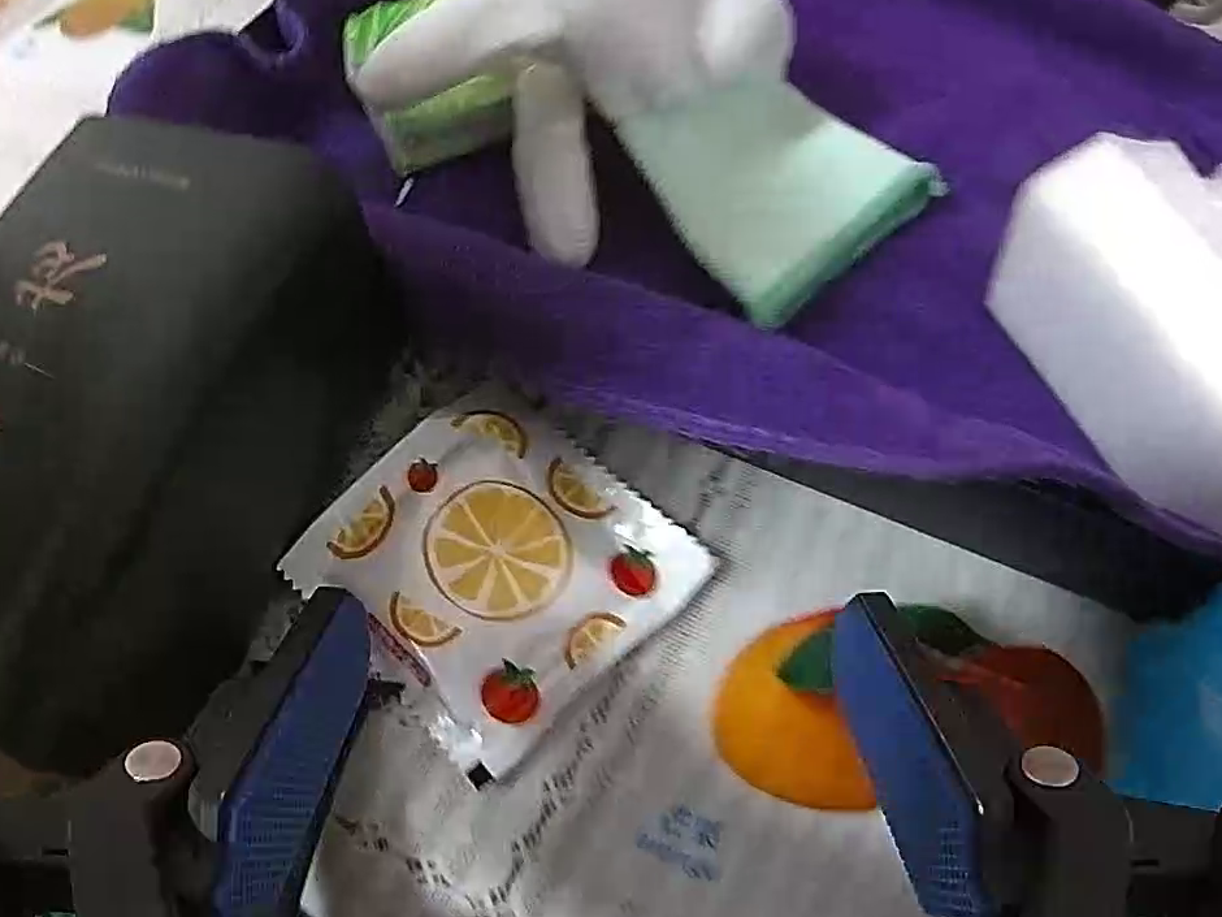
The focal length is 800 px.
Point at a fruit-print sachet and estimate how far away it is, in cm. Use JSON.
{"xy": [508, 569], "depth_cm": 15.4}
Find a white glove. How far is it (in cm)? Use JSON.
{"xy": [632, 5], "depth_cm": 15.2}
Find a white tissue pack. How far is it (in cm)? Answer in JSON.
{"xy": [1122, 288], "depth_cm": 12.4}
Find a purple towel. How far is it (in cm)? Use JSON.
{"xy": [949, 40], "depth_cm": 23.4}
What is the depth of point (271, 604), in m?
0.15
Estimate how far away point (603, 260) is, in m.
0.18
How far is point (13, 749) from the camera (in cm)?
8.5
